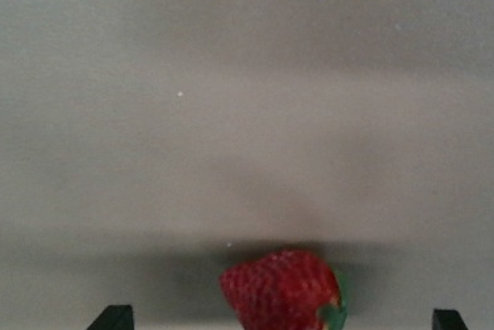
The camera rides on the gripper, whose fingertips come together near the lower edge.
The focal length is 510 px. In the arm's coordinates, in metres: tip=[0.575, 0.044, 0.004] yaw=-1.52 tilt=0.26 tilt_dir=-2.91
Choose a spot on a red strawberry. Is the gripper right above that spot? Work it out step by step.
Red strawberry: at (284, 296)
Spot straight below the gripper: (287, 318)
Offset right in the image ~ 0.000 m
Offset up in the image ~ 0.019 m
Image right, in the arm's axes = (cos(yaw), sin(yaw)) = (cos(-1.52), sin(-1.52)) = (0.051, -0.999)
Image up, in the arm's axes = (-sin(yaw), cos(yaw)) = (0.999, 0.051)
Move = offset right * image right + offset up * image up = 0.000 * (0.051, -0.999) + 0.019 * (0.999, 0.051) = (0.019, 0.001) m
Target = tip + move = (0.575, 0.044) + (0.019, 0.001) = (0.594, 0.045) m
Length of the move = sqrt(0.019**2 + 0.001**2) = 0.019 m
Lined up (within 0.02 m)? 0.019 < 0.02, so yes
